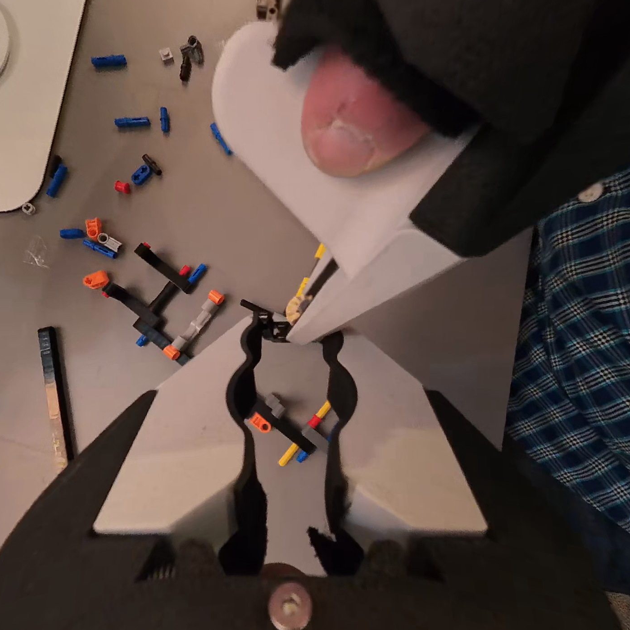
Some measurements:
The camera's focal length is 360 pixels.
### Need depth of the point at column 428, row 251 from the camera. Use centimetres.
7.4 centimetres

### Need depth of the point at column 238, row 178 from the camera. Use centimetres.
27.4 centimetres

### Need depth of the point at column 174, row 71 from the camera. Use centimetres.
28.5 centimetres

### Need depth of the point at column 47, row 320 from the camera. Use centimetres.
24.6 centimetres

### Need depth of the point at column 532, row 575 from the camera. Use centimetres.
5.4 centimetres

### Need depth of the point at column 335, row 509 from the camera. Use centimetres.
7.0 centimetres

